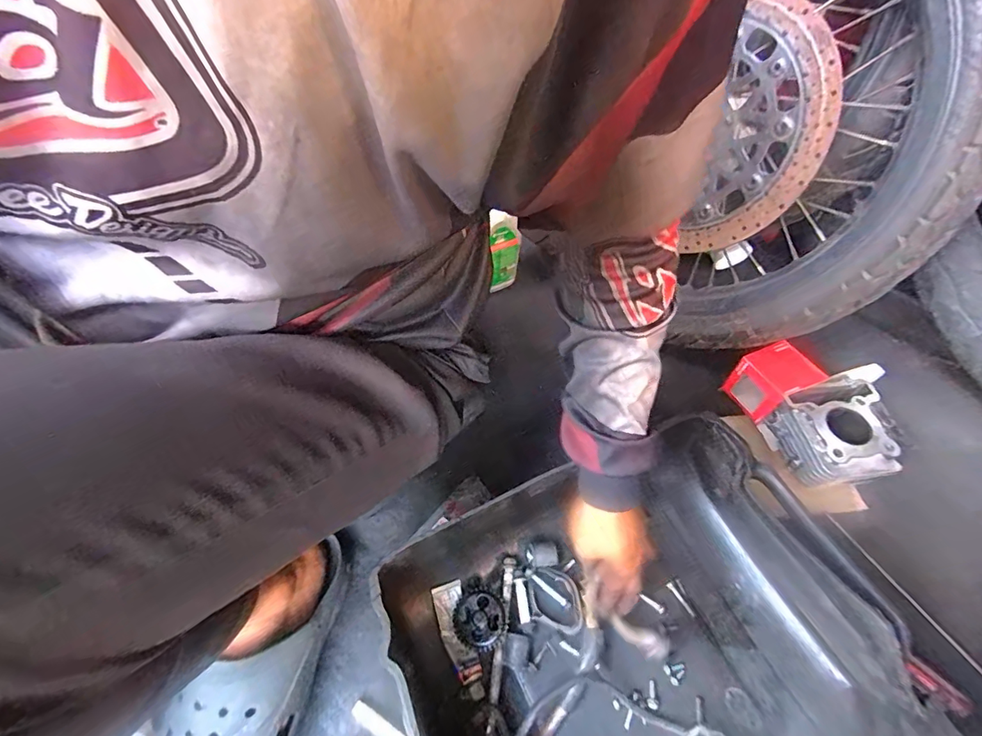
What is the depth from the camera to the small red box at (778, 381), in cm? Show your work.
Opposite edges: (733, 401), (806, 356)
Real span across the view ≈ 11.9 cm
Span in pixels = √((806 − 733)² + (401 − 356)²) = 86 px
Focal length ≈ 460 px
Distance from the camera = focal length × real span / span in pixels = 460 × 11.9 / 86 = 63.7 cm
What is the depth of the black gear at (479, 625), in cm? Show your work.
Opposite edges: (481, 590), (481, 653)
Real span across the view ≈ 6.7 cm
Span in pixels = 653 − 590 = 63 px
Distance from the camera = focal length × real span / span in pixels = 460 × 6.7 / 63 = 48.9 cm
